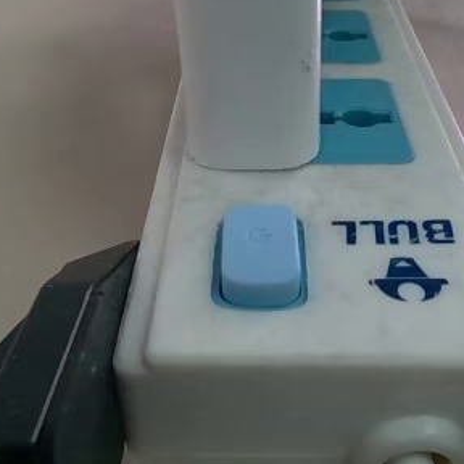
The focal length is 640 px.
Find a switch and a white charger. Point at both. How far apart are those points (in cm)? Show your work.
Switch: pixel (256, 260), depth ~ 8.6 cm
White charger: pixel (245, 7), depth ~ 9.2 cm
Difference in the image plane ~ 3.6 cm
Depth difference = 9.2 - 8.6 = 0.6 cm
Distance = sqrt(difference in the image plane**2 + depth difference**2) = sqrt(3.6**2 + 0.6**2) = 3.6 cm
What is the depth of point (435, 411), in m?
0.081
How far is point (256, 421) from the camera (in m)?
0.083
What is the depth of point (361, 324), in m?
0.082
